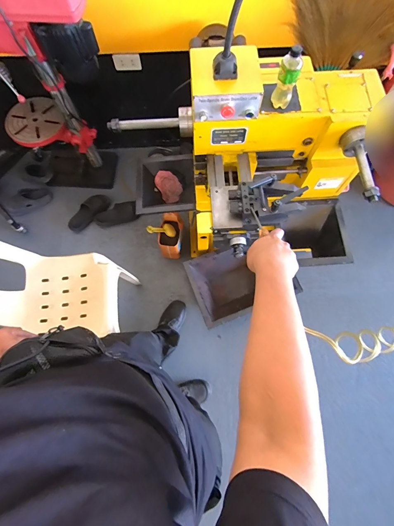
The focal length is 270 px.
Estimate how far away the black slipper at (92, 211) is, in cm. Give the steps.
Opposite edges: (69, 228), (107, 195)
Actual span across the view ≈ 28.0 cm
Span in pixels = √((107 − 69)² + (228 − 195)²) = 50 px
Distance = focal length × actual span ÷ span in pixels = 270 × 28.0 ÷ 50 = 151.2 cm
